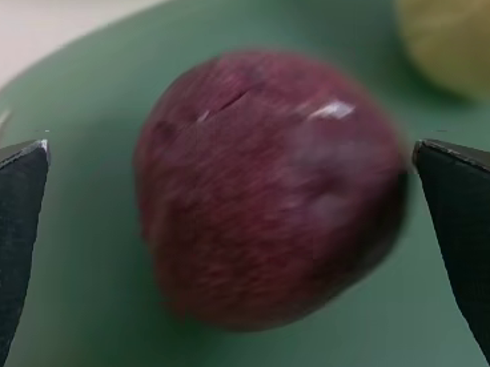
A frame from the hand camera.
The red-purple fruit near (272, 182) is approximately 2 inches in width.
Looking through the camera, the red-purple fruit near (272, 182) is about 3 inches away.
